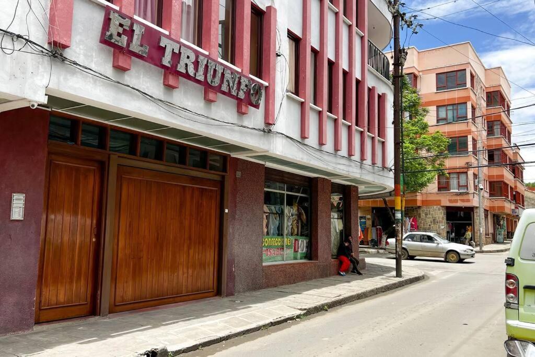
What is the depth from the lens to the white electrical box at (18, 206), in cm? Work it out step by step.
Edge pixels: (18, 193), (16, 220)
Actual size parallel to the image plane: about 40.3 cm
Size in the image = sqrt((18 - 16)^2 + (220 - 193)^2) = 27 px
Focal length: about 450 px
Depth = focal length * actual size / size in the image = 450 * 40.3 / 27 = 671.7 cm
